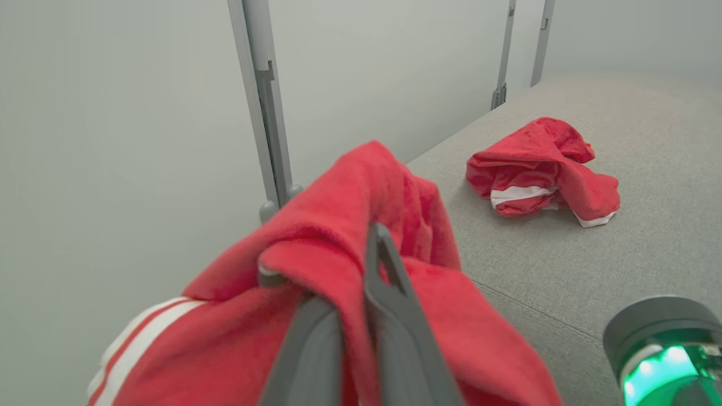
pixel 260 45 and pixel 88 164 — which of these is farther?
pixel 260 45

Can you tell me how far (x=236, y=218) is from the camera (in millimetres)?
740

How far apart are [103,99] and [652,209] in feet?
2.345

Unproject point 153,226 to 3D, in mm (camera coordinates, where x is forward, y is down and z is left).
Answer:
(613, 36, 324)

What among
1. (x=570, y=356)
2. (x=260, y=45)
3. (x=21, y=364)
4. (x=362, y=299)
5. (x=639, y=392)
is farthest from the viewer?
(x=260, y=45)

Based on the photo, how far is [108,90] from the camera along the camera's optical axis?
0.508m

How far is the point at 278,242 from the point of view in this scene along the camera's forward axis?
8.8 cm

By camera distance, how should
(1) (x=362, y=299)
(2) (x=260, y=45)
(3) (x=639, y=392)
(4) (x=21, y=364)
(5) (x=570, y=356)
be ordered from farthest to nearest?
(2) (x=260, y=45), (4) (x=21, y=364), (5) (x=570, y=356), (3) (x=639, y=392), (1) (x=362, y=299)

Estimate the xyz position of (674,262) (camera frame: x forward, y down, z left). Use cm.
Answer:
(39.8, 6.3, -33.3)

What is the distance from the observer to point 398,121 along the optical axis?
3.514 feet

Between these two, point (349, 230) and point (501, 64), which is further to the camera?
point (501, 64)

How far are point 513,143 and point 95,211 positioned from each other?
0.561 m

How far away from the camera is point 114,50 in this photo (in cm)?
50.2

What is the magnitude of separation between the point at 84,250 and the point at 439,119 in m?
0.998

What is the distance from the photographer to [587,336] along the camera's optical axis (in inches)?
14.30

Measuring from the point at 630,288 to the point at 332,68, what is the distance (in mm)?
657

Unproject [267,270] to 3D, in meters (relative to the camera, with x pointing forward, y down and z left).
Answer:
(0.085, 0.015, 0.020)

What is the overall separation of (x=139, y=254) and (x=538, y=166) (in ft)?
1.923

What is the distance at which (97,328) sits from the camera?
586mm

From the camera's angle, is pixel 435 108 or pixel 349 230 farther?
pixel 435 108

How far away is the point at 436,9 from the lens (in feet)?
3.380

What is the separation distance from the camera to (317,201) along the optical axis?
0.092 meters

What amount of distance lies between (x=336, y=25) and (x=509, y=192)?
0.522 m
